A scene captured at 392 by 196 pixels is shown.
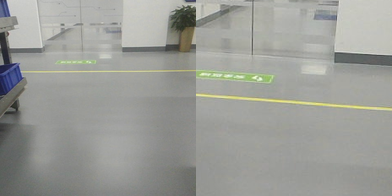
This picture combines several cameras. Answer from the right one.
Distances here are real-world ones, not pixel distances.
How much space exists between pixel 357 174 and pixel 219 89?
5.514 ft

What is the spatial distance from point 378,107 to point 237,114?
104.2 cm

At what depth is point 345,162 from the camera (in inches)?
88.80

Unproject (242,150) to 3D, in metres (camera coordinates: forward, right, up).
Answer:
(2.334, -0.287, -0.299)

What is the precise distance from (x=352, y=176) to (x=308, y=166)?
0.24m

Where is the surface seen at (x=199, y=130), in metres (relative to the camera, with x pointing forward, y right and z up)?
(2.585, -0.587, -0.204)

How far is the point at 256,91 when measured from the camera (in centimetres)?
340.0

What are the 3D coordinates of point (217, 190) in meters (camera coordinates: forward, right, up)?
(1.917, -0.355, -0.432)

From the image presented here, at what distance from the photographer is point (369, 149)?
7.979 ft

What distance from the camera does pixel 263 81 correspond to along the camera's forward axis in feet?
12.15

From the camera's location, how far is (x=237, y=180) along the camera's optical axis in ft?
6.62

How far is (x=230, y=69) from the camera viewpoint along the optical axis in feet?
13.27

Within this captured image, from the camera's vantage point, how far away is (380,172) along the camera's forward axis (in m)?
2.16

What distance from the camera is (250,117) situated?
2839 millimetres

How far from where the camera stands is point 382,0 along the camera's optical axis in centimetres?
436.4
